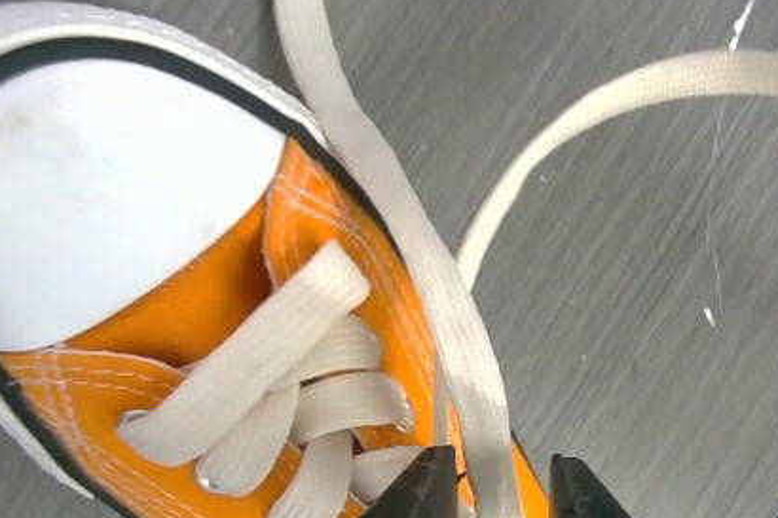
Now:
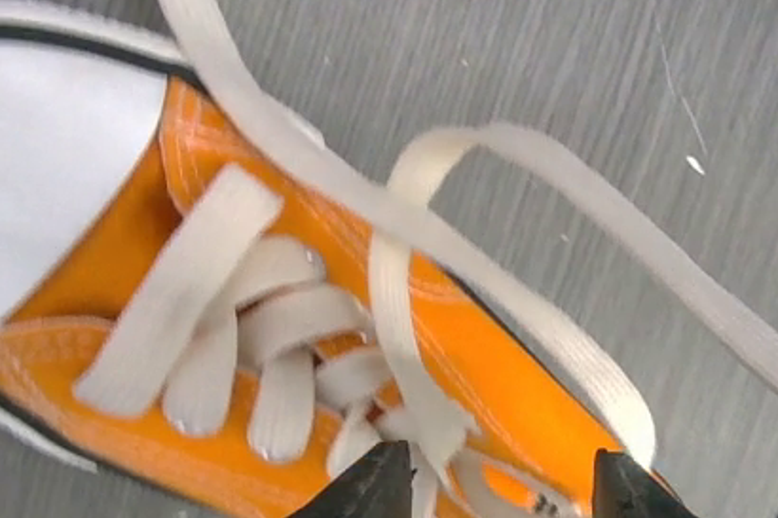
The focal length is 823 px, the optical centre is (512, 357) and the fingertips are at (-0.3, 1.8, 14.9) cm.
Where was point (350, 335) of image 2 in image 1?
[391, 429]
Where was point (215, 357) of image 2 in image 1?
[270, 427]
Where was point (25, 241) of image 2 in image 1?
[115, 266]
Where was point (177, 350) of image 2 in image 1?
[240, 413]
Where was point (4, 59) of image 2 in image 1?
[147, 86]
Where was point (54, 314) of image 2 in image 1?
[123, 348]
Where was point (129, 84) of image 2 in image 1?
[253, 136]
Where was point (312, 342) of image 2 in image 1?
[357, 429]
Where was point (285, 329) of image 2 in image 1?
[338, 412]
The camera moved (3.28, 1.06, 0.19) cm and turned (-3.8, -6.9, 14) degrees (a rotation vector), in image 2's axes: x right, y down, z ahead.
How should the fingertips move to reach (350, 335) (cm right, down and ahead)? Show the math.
Match in image 1: (391, 429)
Lens distortion: small
Corrected for the turn = (391, 429) rotated by (3.8, 6.9, -14) degrees = (504, 389)
Parallax in x = 504 - 350 = 154 px
Pixels from centre = 504 - 512 = -8 px
Depth = (focal length * move right - pixels from centre * move ahead) / parallax = (823 * 3.28 - (-8) * 0.19) / 154 = (2699.44 - (-1.52)) / 154 = 2700.96 / 154 = 17.5 cm
Right of the camera = (x - centre x) * depth / focal length = (350 - 512) * 17.5 / 823 = -3.4 cm
Down from the camera = (y - centre y) * depth / focal length = (335 - 357) * 17.5 / 823 = -0.5 cm
Offset = (right, down, depth) - fingertips = (-3.4, -0.5, 17.5) - (-0.3, 1.8, 14.9) = (-3.1, -2.3, 2.6) cm
Between the fingers? no
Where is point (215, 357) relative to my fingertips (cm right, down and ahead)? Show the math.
Match in image 1: (270, 427)
Lens distortion: small
Corrected for the turn = (270, 427) rotated by (3.8, 6.9, -14) degrees = (391, 414)
Parallax in x = 391 - 215 = 176 px
Pixels from centre = 391 - 512 = -121 px
Depth = (focal length * move right - pixels from centre * move ahead) / parallax = (823 * 3.28 - (-121) * 0.19) / 176 = (2699.44 - (-22.99)) / 176 = 2722.43 / 176 = 15.5 cm
Right of the camera = (x - centre x) * depth / focal length = (215 - 512) * 15.5 / 823 = -5.6 cm
Down from the camera = (y - centre y) * depth / focal length = (357 - 357) * 15.5 / 823 = 0.0 cm
Offset = (right, down, depth) - fingertips = (-5.6, 0.0, 15.5) - (-0.3, 1.8, 14.9) = (-5.3, -1.8, 0.6) cm
Between the fingers? no
